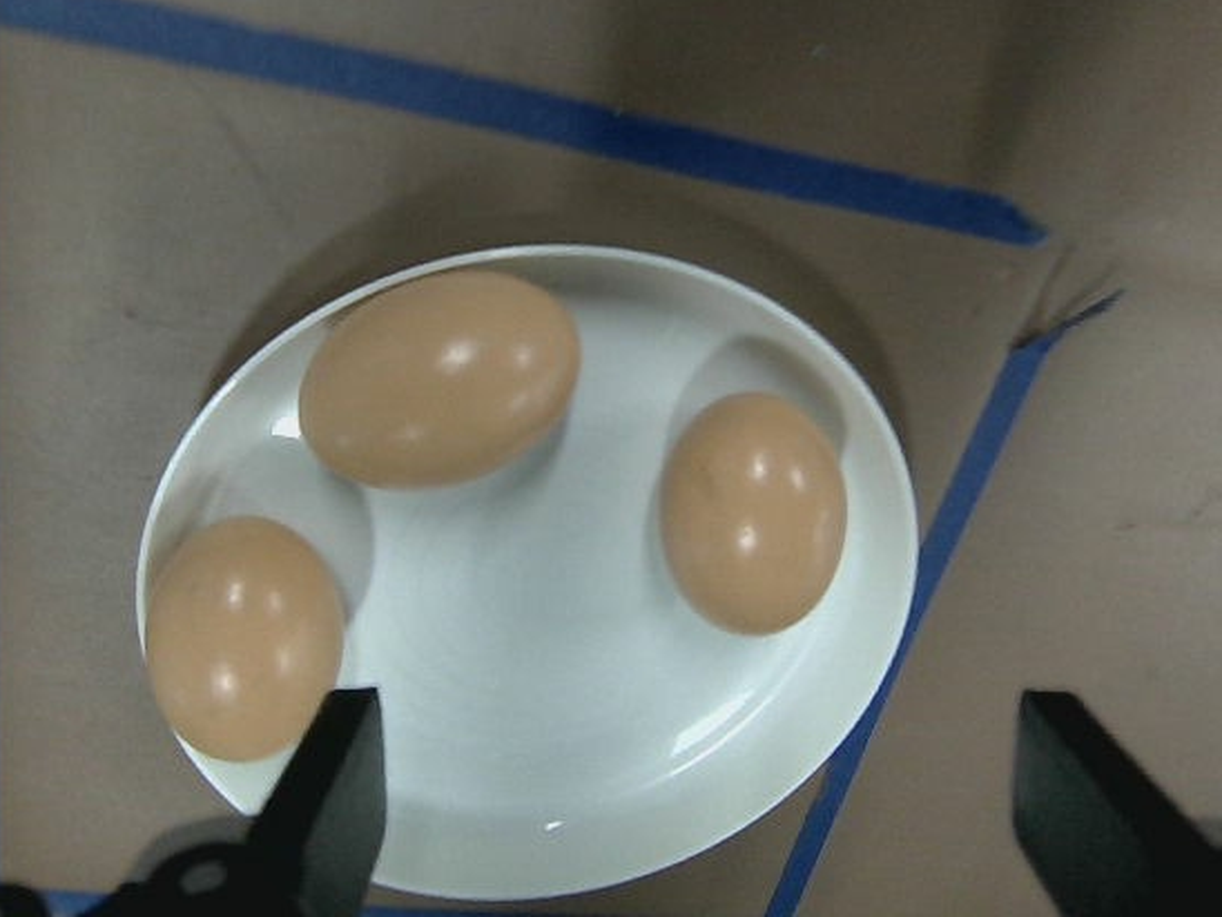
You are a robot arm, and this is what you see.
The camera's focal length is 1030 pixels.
For the smooth tan egg seen at (453, 369), the width is 0.05 m.
